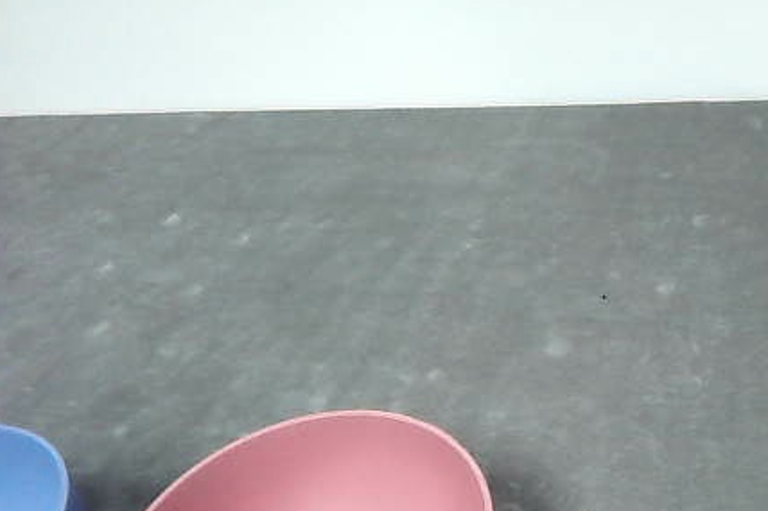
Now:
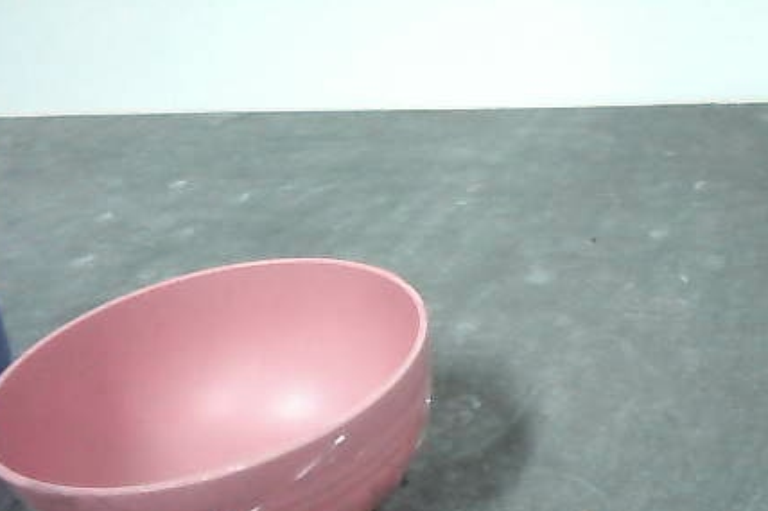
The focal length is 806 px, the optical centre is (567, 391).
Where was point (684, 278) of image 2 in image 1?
[696, 349]
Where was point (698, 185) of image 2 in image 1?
[698, 220]
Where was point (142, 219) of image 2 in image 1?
[146, 272]
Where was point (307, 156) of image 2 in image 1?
[298, 179]
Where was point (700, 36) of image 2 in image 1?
[688, 34]
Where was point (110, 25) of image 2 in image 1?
[67, 26]
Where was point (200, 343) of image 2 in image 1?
[266, 492]
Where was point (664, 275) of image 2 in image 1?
[677, 345]
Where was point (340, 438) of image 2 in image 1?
out of view
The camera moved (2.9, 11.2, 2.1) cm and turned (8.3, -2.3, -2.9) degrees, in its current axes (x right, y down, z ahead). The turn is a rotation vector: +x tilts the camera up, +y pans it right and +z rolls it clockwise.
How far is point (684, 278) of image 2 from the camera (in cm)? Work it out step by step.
In image 1: (696, 349)
Lens distortion: small
Without the rotation = (696, 349) rotated by (-8.3, 2.3, 2.9) degrees = (729, 474)
Disparity in y = 474 - 278 = 196 px
Pixels from centre = 474 - 391 = 83 px
Depth = (focal length * move down - pixels from centre * move ahead) / disparity = (806 * 11.2 - 83 * 2.1) / 196 = (9027.2 - 174.3) / 196 = 8852.9 / 196 = 45.2 cm
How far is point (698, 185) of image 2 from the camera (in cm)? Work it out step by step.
In image 1: (698, 220)
Lens distortion: small
Without the rotation = (698, 220) rotated by (-8.3, 2.3, 2.9) degrees = (734, 346)
Disparity in y = 346 - 185 = 161 px
Pixels from centre = 346 - 391 = -45 px
Depth = (focal length * move down - pixels from centre * move ahead) / disparity = (806 * 11.2 - (-45) * 2.1) / 161 = (9027.2 - (-94.5)) / 161 = 9121.7 / 161 = 56.7 cm
